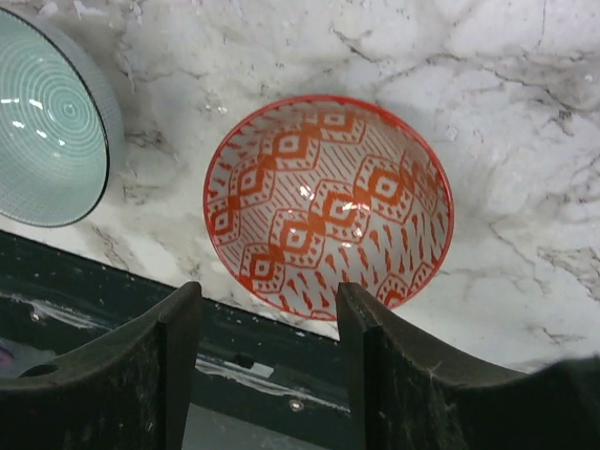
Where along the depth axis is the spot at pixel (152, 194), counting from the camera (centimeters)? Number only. 27.3
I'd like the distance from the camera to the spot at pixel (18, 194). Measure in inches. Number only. 9.3
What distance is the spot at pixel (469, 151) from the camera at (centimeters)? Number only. 22.1
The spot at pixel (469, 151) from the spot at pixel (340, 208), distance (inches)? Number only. 2.9
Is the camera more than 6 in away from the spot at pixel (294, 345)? Yes.
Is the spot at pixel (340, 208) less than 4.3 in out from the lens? No.
